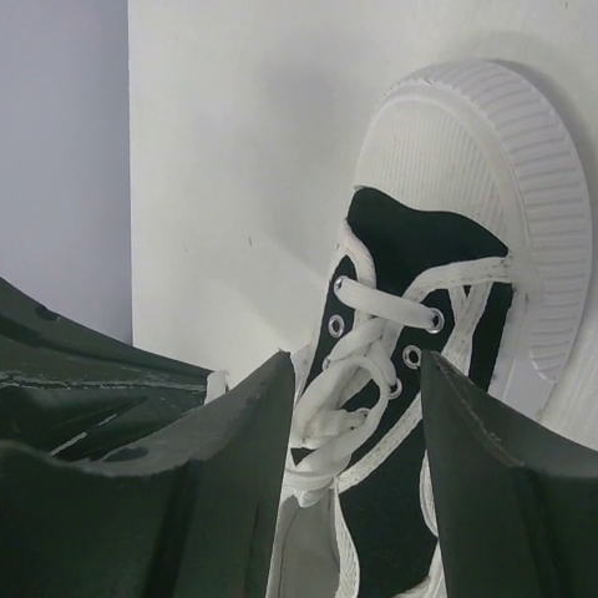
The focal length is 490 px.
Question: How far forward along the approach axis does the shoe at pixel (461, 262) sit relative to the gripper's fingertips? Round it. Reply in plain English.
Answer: The forward distance from the fingertips along the approach axis to the shoe is 3 cm.

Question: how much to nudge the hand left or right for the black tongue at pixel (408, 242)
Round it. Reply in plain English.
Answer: Compared with the fingertips, the black tongue at pixel (408, 242) sits off to the side by 2 cm right.

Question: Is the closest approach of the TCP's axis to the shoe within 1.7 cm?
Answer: No.

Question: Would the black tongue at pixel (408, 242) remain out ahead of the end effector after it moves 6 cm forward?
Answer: No.

